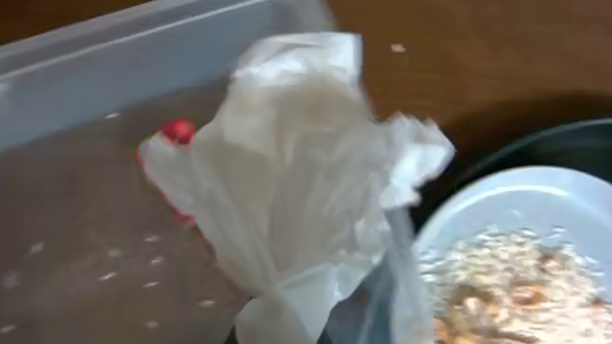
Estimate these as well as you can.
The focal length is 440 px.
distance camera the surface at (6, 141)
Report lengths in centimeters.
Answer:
27.2 cm
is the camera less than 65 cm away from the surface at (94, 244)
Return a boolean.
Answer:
True
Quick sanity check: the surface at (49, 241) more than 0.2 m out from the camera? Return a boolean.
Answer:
True
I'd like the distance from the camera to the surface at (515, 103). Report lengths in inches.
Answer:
12.1 in
